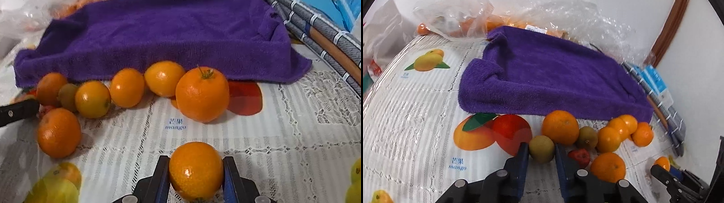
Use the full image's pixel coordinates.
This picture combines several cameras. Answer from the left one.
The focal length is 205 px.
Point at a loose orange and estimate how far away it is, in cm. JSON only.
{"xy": [195, 170], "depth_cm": 10.1}
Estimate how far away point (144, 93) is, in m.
0.19
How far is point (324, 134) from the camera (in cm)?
14.6
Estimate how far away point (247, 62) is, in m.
0.18
